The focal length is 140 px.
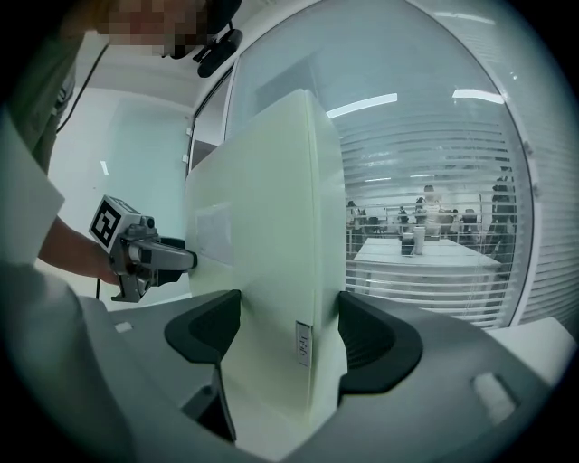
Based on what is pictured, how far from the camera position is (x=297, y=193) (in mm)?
66

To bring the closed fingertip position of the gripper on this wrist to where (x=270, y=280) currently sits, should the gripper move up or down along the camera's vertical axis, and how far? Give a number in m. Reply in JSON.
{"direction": "up", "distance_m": 0.019}

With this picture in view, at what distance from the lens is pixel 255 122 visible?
0.266ft

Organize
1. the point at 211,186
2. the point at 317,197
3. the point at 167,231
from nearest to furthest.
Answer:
the point at 317,197
the point at 211,186
the point at 167,231

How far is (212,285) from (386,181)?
2.787 feet

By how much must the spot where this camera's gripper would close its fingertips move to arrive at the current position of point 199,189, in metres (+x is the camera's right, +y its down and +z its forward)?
(-0.087, -0.091, 0.017)

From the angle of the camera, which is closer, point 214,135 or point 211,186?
point 211,186

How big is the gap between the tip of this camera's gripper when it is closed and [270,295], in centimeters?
2.9

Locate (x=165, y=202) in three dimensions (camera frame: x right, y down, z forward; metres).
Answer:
(-1.184, -0.226, 1.006)

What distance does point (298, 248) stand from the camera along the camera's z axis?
6.8 cm

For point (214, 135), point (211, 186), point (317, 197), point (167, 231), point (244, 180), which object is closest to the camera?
point (317, 197)

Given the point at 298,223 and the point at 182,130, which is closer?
the point at 298,223

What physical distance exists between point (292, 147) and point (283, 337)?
0.115 metres

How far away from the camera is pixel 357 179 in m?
0.734

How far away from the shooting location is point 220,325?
63 mm

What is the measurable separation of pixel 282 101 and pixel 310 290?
4.39 inches

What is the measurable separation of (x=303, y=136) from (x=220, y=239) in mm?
98

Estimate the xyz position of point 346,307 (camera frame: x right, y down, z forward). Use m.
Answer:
(0.034, 0.049, 0.072)

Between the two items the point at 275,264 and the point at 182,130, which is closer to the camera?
the point at 275,264

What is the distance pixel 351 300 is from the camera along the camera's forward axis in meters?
0.069

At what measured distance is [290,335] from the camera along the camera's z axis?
2.79 inches

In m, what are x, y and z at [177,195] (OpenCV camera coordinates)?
(-1.114, -0.299, 1.103)

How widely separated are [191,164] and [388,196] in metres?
1.748

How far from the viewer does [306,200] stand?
0.064 meters

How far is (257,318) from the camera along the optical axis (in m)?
0.087

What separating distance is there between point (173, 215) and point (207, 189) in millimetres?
1428

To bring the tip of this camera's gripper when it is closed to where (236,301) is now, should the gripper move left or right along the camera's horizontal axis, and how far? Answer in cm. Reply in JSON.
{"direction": "left", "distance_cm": 3.2}
